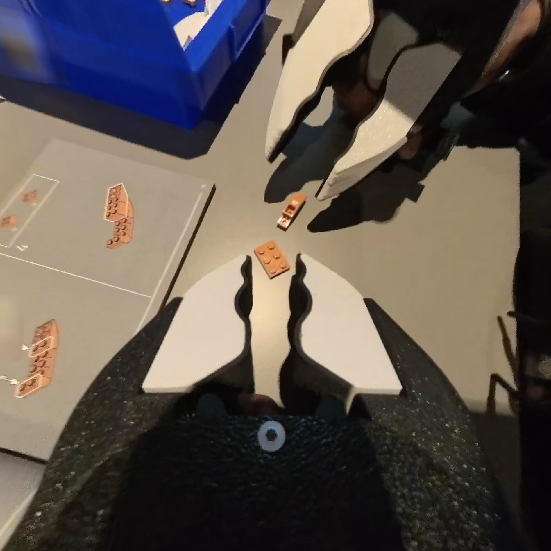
Operator: From where the camera stands, is the spot at pixel (337, 385) or the spot at pixel (65, 125) closer?
Robot: spot at pixel (337, 385)
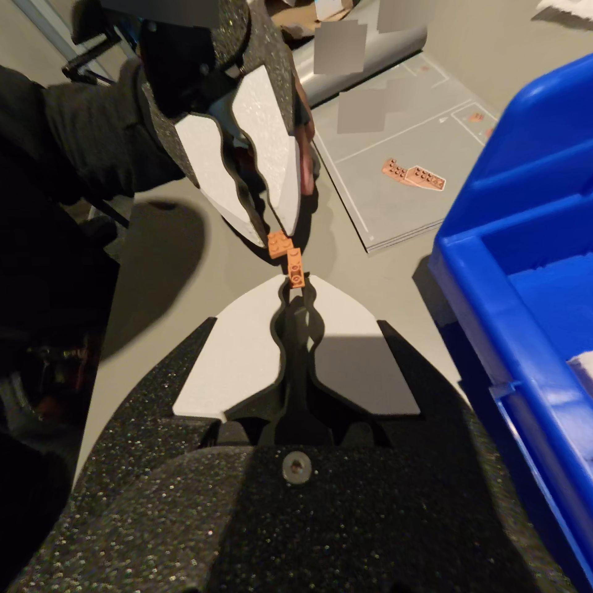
Operator: From where the camera stands, is the spot at pixel (427, 135) or the spot at pixel (172, 364) closer?
Robot: spot at pixel (172, 364)
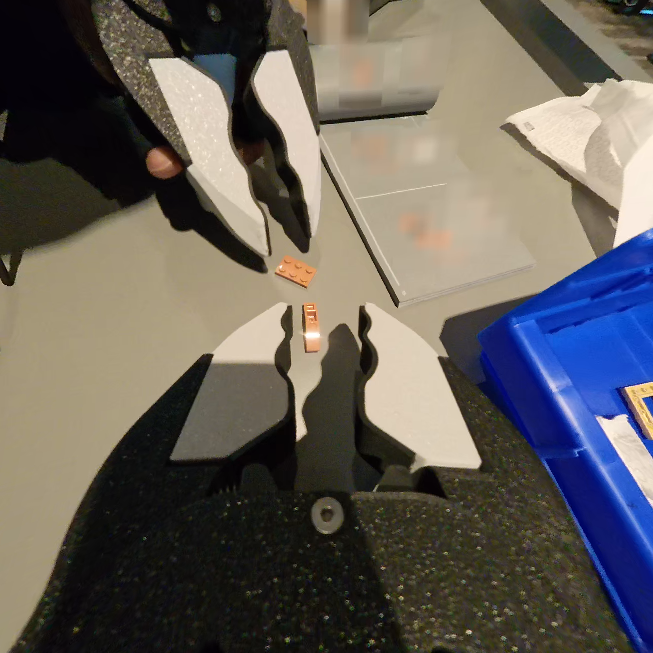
Operator: From where the camera stands, is the spot at pixel (475, 293) or the spot at pixel (233, 438) closer?
Robot: spot at pixel (233, 438)
